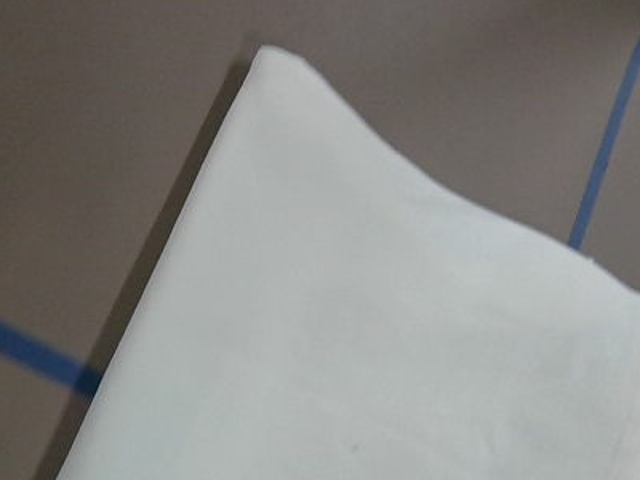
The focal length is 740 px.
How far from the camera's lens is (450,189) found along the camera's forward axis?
335 mm

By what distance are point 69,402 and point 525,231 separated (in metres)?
0.219

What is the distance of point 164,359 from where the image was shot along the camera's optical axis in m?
0.259

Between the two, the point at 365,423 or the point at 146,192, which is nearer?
the point at 146,192

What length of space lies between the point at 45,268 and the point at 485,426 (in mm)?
199

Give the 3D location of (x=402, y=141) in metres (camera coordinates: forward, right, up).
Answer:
(0.325, 0.036, 0.043)

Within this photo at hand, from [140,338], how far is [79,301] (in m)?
0.024

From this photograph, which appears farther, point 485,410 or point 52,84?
point 485,410

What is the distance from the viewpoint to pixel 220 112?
0.285 meters

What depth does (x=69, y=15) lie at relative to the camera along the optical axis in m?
0.258

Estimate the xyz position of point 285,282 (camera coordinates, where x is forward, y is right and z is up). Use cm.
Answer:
(28.6, -1.3, -1.6)

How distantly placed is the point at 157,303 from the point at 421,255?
0.119 metres

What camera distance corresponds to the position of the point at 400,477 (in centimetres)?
30.9

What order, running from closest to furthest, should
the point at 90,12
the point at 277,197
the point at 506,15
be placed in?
the point at 90,12 < the point at 277,197 < the point at 506,15

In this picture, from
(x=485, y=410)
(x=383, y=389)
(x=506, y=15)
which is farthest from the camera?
(x=506, y=15)

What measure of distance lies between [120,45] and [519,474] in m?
0.248

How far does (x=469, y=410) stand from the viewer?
328 millimetres

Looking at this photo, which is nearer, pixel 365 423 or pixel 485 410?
pixel 365 423

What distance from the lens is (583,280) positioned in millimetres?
371

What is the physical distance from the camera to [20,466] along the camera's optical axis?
0.236m

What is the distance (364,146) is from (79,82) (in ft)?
0.386

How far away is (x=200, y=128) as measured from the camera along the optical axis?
280mm

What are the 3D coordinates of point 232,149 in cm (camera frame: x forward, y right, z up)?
(27.9, -3.3, 3.4)
